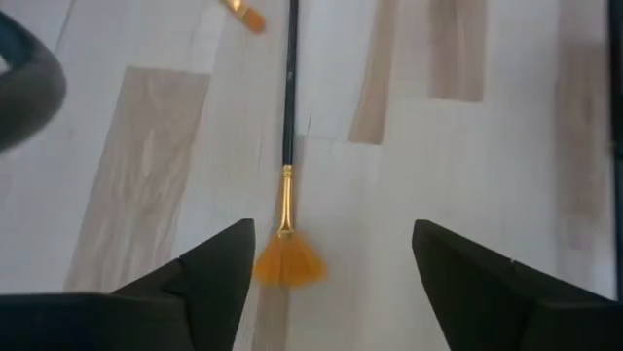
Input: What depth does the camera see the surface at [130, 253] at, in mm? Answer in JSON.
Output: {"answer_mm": 145}
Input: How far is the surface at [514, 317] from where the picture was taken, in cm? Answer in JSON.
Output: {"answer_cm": 6.3}
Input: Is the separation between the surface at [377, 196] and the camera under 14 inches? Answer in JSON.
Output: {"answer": true}
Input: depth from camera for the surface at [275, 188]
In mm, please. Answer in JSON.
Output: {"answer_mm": 147}
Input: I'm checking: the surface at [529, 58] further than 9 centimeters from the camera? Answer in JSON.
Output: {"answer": true}
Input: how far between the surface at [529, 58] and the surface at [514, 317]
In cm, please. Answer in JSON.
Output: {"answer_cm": 13.7}
